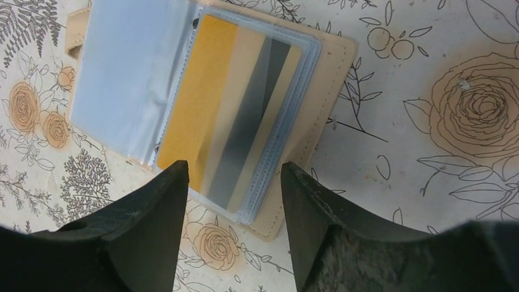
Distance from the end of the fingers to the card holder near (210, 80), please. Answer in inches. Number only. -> 1.9
